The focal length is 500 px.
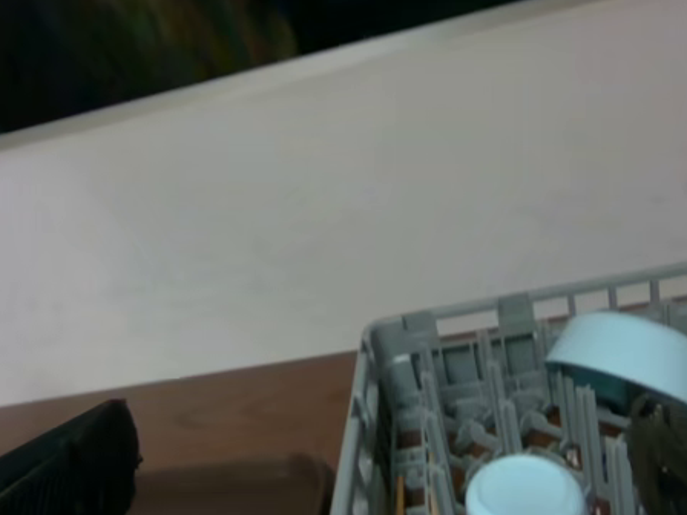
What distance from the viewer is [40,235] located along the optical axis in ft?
2.278

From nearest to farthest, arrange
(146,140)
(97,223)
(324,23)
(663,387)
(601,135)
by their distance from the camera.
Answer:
(663,387) < (601,135) < (324,23) < (146,140) < (97,223)

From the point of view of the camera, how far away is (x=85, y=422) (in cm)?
8.4

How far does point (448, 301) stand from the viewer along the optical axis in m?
0.633

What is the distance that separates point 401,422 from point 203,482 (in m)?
0.198

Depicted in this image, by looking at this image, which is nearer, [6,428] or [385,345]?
[385,345]

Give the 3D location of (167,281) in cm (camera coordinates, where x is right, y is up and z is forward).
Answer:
(-23.5, -3.2, 68.5)

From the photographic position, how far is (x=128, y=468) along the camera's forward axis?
9.6 centimetres

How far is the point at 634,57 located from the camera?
0.525m

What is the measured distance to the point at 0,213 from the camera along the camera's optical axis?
69.4 centimetres

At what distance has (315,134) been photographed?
0.600m

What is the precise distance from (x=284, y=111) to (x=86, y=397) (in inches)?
19.83

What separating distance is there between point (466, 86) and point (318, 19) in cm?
19.6

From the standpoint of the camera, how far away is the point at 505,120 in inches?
22.14

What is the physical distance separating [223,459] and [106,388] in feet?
1.065

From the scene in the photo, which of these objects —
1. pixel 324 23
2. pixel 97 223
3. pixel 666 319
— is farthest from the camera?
pixel 97 223

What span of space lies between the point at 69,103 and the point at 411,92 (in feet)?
1.504

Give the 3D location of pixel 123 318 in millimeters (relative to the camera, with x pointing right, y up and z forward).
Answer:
(-306, -85, 711)

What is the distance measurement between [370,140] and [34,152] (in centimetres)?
43.7

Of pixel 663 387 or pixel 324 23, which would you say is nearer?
pixel 663 387

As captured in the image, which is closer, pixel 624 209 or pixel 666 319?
pixel 666 319

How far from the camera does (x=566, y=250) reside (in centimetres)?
59.2

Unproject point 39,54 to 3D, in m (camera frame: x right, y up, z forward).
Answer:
(-0.399, 0.267, 0.673)
